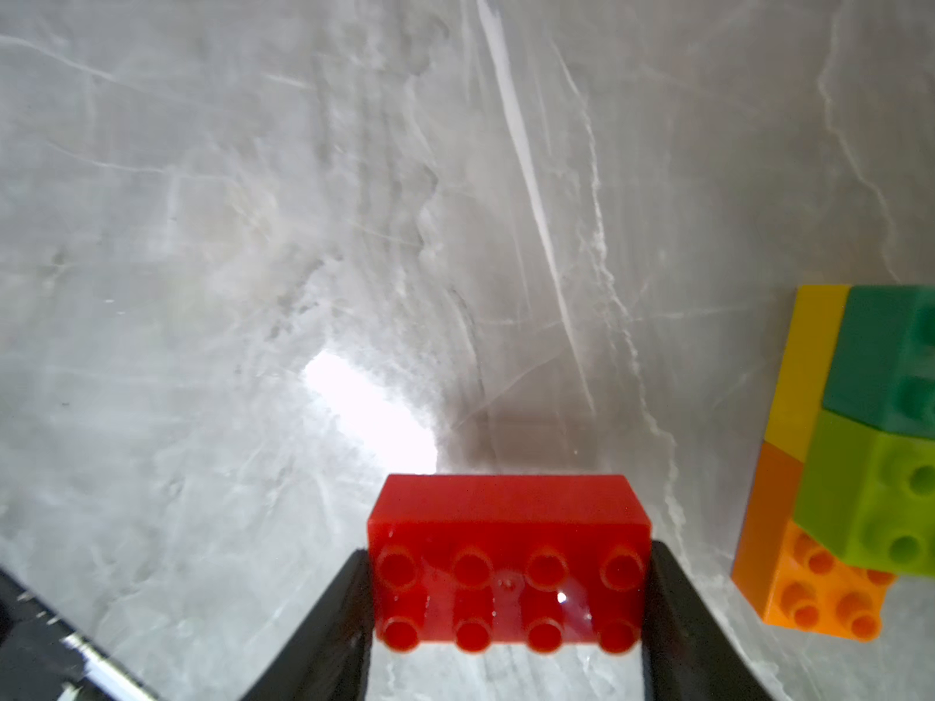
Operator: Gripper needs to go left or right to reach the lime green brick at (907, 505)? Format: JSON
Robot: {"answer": "right"}
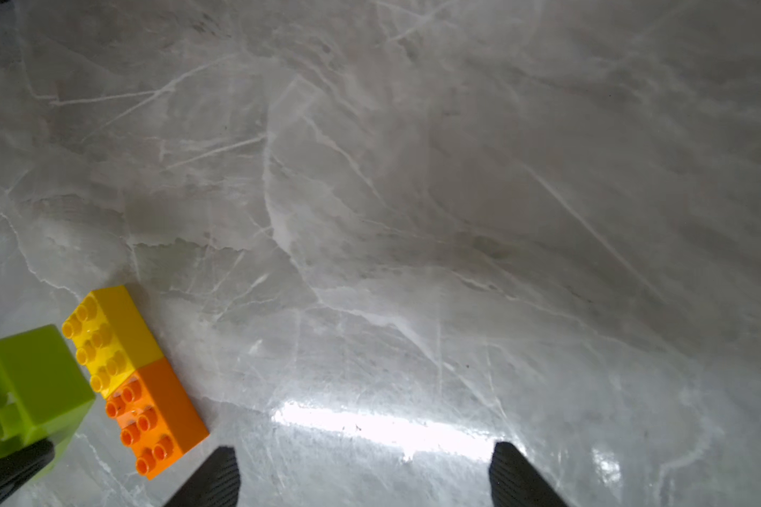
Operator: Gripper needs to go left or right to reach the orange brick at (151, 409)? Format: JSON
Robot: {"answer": "left"}
